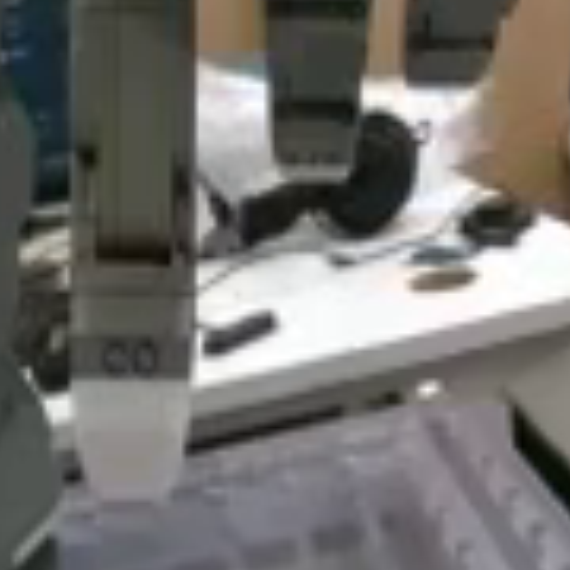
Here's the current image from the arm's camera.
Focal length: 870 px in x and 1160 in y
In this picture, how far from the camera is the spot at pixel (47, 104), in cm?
96.6 cm
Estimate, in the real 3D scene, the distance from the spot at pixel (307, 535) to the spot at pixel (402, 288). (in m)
0.494 m
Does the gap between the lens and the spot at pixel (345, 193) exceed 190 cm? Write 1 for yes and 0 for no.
0
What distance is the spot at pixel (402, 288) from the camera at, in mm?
783 mm
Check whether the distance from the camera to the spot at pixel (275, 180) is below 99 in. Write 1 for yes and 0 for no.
1
